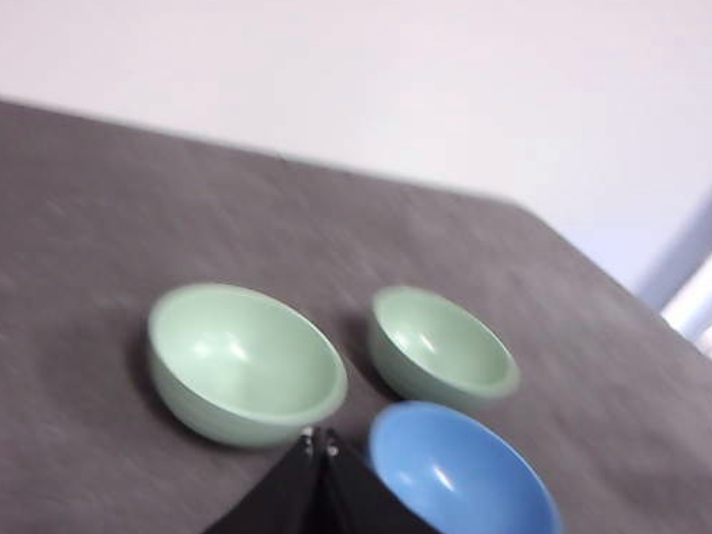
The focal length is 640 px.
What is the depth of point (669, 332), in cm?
100.8
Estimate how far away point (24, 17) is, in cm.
66.9
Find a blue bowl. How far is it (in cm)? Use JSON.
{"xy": [466, 486], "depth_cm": 48.1}
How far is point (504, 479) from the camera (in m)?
0.472
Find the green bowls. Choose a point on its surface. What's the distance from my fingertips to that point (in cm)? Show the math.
Where the fingertips would meet: pixel (318, 452), depth: about 13.3 cm
Green bowls: pixel (245, 363), depth: about 49.3 cm
Ahead = object depth - fingertip depth = 49.3 - 13.3 = 36.0 cm
Right of the fingertips: about -5.6 cm
Down from the fingertips: about 0.5 cm
Total distance = sqrt(ahead^2 + right^2 + down^2) = sqrt(36.0^2 + (-5.6)^2 + 0.5^2) = 36.4 cm
